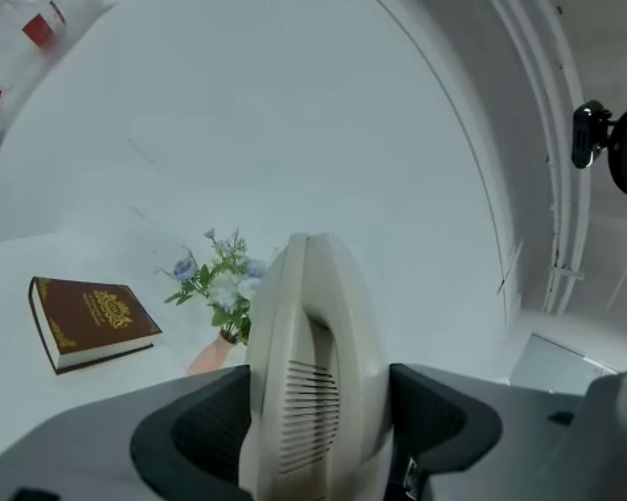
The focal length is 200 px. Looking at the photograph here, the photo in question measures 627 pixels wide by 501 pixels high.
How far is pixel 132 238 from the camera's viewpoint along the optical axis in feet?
1.293

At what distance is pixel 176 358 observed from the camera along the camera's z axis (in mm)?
365

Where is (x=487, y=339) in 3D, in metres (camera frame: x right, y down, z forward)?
(1.540, 0.761, 1.319)

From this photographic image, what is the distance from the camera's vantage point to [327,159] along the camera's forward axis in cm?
55.2

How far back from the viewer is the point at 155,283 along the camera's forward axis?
0.427 m

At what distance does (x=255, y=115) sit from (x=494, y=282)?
5.599ft

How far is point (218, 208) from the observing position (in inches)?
18.37

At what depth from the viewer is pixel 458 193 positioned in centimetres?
80.7

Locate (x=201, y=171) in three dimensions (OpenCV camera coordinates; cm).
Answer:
(-27.1, -19.6, 43.8)

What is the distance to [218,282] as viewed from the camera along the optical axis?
313 mm

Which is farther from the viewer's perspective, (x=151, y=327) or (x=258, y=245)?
(x=258, y=245)

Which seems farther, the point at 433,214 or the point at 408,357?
the point at 408,357

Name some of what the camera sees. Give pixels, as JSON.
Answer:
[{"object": "handset", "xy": [312, 389]}]

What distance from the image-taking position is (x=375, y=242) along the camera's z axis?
658 mm

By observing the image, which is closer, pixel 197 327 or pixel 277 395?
pixel 277 395

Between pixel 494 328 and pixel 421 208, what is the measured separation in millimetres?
1610

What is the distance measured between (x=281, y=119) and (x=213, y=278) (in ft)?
1.447

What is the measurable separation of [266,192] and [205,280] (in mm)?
279
